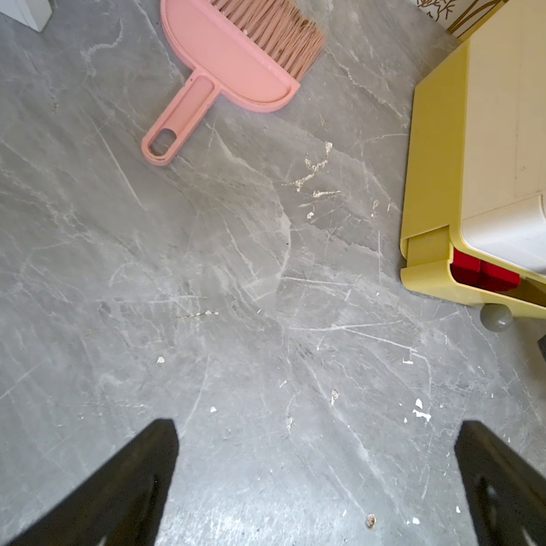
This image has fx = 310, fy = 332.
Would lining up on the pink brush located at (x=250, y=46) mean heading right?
nope

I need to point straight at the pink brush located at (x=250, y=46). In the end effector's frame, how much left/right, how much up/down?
left by 0.052 meters, up by 0.126 meters

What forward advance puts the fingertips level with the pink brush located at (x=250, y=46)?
~0.247 meters

